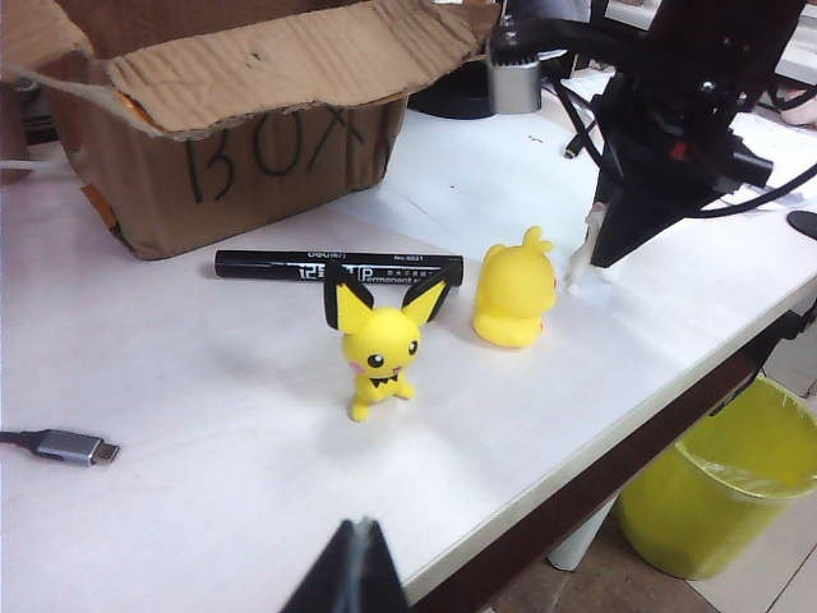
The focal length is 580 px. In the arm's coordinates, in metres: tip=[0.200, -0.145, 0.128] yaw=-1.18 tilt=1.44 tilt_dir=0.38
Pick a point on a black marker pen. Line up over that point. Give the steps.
Black marker pen: pixel (404, 268)
Spot straight below the gripper: below the image
Error right in the image ≈ 0.006 m
Error up in the image ≈ 0.221 m
Image right, in the arm's axes = (cos(yaw), sin(yaw)) = (cos(-1.18), sin(-1.18)) = (0.381, -0.925)
Image up, in the arm's axes = (-sin(yaw), cos(yaw)) = (0.925, 0.381)
Move = error right * image right + error up * image up = 0.006 * (0.381, -0.925) + 0.221 * (0.925, 0.381) = (0.207, 0.079) m
Target = tip + move = (0.200, -0.145) + (0.207, 0.079) = (0.407, -0.066) m
Length of the move = sqrt(0.207^2 + 0.079^2) = 0.222 m
Lined up before the move (within 0.02 m)? 0.222 >= 0.02, so no
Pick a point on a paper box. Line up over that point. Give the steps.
Paper box: pixel (213, 118)
Spot straight below the gripper: below the image
Error right in the image ≈ -0.071 m
Error up in the image ≈ 0.166 m
Image right, in the arm's axes = (cos(yaw), sin(yaw)) = (cos(-1.18), sin(-1.18)) = (0.381, -0.925)
Image up, in the arm's axes = (-sin(yaw), cos(yaw)) = (0.925, 0.381)
Move = error right * image right + error up * image up = -0.071 * (0.381, -0.925) + 0.166 * (0.925, 0.381) = (0.126, 0.129) m
Target = tip + move = (0.200, -0.145) + (0.126, 0.129) = (0.326, -0.016) m
Length of the move = sqrt(0.126^2 + 0.129^2) = 0.180 m
Lined up before the move (within 0.02 m)? 0.180 >= 0.02, so no
